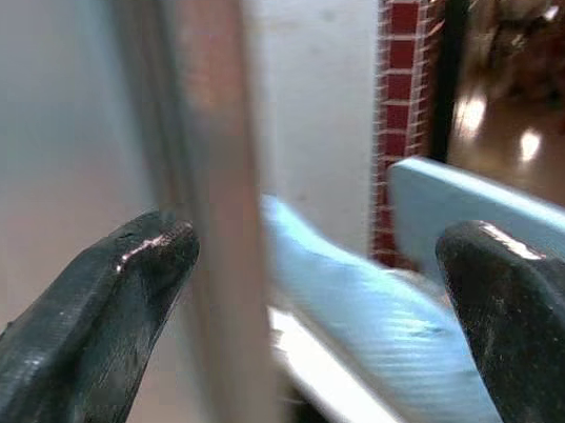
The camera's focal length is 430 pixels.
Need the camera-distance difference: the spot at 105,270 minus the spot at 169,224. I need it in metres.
-0.023 m.

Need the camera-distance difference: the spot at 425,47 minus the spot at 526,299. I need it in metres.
0.580 m.

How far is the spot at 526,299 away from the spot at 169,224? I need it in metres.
0.068 m.

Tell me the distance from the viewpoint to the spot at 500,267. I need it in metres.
0.076 m.

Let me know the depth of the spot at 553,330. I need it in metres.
0.062 m.

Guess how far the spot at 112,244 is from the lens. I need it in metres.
0.076 m.

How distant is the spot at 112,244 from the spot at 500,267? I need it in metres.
0.069 m.

